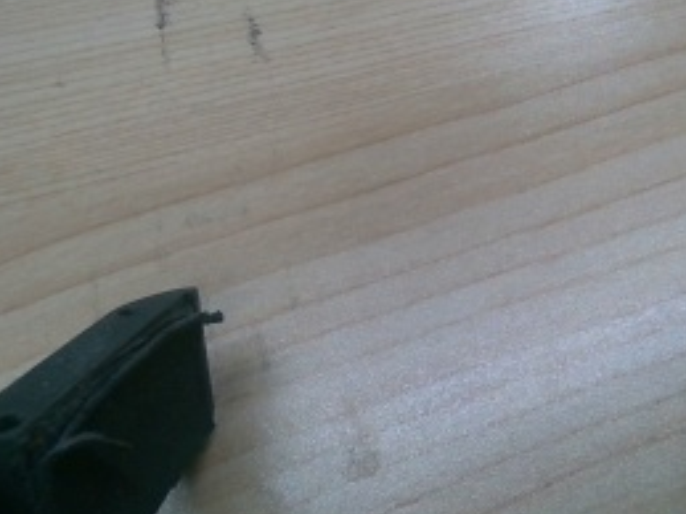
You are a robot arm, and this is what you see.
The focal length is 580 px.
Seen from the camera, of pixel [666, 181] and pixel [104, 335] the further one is pixel [666, 181].
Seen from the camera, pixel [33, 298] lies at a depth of 4.6 inches.
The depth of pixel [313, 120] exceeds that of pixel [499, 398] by 1.3 inches.
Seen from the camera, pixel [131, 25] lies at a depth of 5.9 inches.
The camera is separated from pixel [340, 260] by 4.4 inches.
